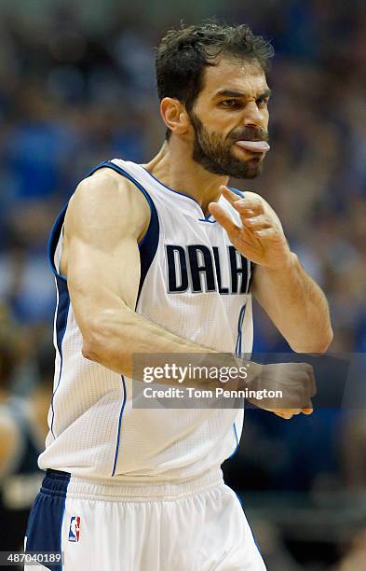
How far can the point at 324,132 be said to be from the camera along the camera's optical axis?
51.2 feet

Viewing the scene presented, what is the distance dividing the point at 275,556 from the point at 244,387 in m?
6.45

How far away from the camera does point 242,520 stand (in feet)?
22.9

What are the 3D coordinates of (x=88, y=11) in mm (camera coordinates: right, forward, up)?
(-835, 15695, 2404)

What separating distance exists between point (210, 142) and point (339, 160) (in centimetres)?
864

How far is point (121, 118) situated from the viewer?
15.4 meters

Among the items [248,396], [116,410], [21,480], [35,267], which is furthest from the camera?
[35,267]

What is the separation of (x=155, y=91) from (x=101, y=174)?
9.16m

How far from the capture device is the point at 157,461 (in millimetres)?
6562

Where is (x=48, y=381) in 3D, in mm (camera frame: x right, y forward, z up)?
(-827, 11008, -589)

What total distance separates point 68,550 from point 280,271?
1.33 meters

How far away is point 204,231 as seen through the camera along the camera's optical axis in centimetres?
701

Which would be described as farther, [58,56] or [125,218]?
[58,56]

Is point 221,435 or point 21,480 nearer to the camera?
point 221,435

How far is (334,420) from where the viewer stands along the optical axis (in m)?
12.5

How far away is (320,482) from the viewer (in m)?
12.3

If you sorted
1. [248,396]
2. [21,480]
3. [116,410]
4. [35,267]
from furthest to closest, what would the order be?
[35,267]
[21,480]
[116,410]
[248,396]

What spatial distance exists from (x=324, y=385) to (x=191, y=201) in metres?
0.89

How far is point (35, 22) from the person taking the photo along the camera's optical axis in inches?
615

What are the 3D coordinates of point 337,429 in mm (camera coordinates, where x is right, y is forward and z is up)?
(1077, 12430, -1002)

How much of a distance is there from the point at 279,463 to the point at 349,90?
458 cm

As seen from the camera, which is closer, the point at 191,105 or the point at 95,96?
the point at 191,105

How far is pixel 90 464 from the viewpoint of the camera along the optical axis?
21.4 ft
